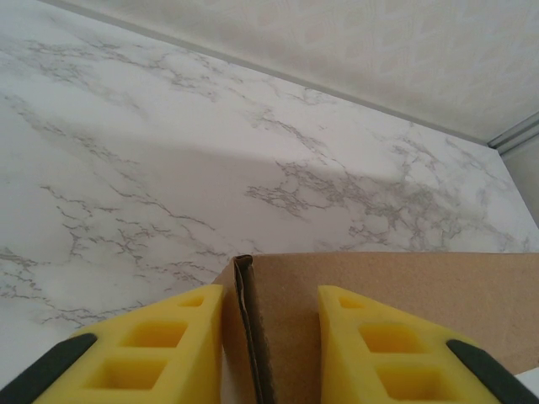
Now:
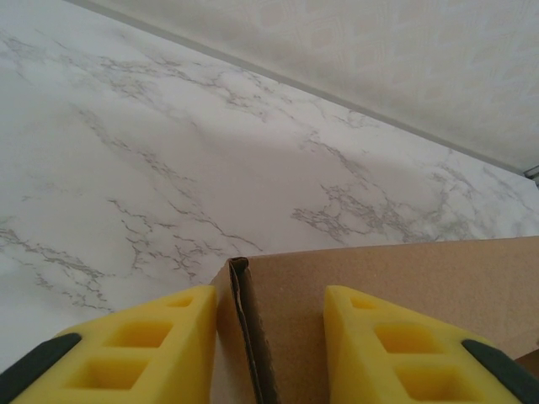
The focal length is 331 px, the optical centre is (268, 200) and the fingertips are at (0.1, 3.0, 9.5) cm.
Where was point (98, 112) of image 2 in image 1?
[26, 97]
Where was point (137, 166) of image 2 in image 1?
[73, 150]
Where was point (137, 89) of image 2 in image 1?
[71, 73]
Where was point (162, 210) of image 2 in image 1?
[102, 194]
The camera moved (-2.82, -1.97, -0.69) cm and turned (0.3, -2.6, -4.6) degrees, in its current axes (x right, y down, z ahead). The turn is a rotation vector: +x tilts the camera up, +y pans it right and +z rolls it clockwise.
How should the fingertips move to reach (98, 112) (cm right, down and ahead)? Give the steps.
In image 1: (26, 97)
Lens distortion: small
With the camera's turn undone = (26, 97) rotated by (-0.3, 2.6, 4.6) degrees = (57, 84)
Parallax in x = 57 - 98 = -41 px
Pixels from centre = 57 - 268 = -211 px
Depth = (focal length * move right - pixels from centre * move ahead) / parallax = (331 * (-2.82) - (-211) * (-0.69)) / (-41) = (-933.42 - 145.59) / (-41) = -1079.01 / (-41) = 26.3 cm
Right of the camera: about -13.7 cm
Down from the camera: about -7.1 cm
Offset = (right, down, depth) - fingertips = (-13.7, -7.1, 26.3) - (0.1, 3.0, 9.5) = (-13.8, -10.1, 16.8) cm
If I closed now, would that point be between the fingertips? no
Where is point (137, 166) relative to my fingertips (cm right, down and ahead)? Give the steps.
In image 1: (73, 150)
Lens distortion: small
With the camera's turn undone = (73, 150) rotated by (-0.3, 2.6, 4.6) degrees = (97, 139)
Parallax in x = 97 - 137 = -40 px
Pixels from centre = 97 - 268 = -171 px
Depth = (focal length * move right - pixels from centre * move ahead) / parallax = (331 * (-2.82) - (-171) * (-0.69)) / (-40) = (-933.42 - 117.99) / (-40) = -1051.41 / (-40) = 26.3 cm
Right of the camera = (x - centre x) * depth / focal length = (137 - 268) * 26.3 / 331 = -10.4 cm
Down from the camera = (y - centre y) * depth / focal length = (166 - 200) * 26.3 / 331 = -2.7 cm
Offset = (right, down, depth) - fingertips = (-10.4, -2.7, 26.3) - (0.1, 3.0, 9.5) = (-10.5, -5.7, 16.8) cm
If I closed now, would that point be between the fingertips? no
